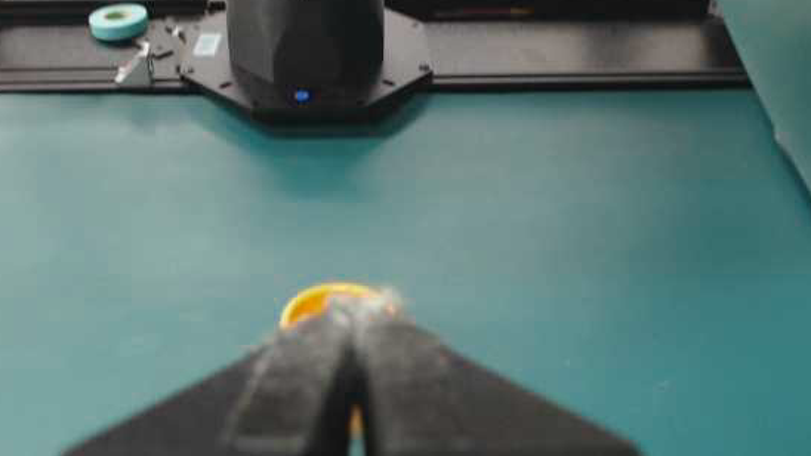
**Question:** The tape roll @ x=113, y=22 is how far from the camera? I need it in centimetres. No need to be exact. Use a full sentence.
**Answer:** In camera coordinates, the tape roll @ x=113, y=22 has a depth of 84 cm.

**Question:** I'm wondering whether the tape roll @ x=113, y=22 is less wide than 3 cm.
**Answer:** no

